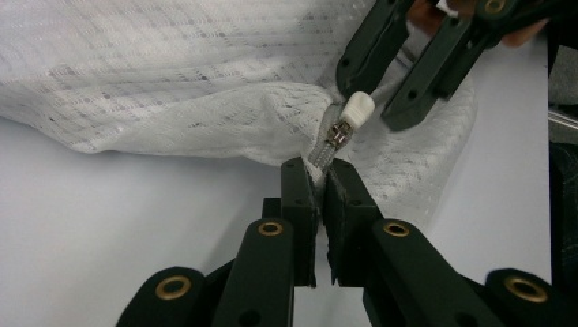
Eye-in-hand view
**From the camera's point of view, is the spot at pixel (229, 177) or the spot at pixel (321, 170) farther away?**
Probably the spot at pixel (229, 177).

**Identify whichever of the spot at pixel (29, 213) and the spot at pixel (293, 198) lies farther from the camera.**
The farther one is the spot at pixel (29, 213).

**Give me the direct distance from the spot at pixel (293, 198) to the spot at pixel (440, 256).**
About 3.7 cm.

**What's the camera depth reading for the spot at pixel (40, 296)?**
Roughly 11.9 cm from the viewpoint.

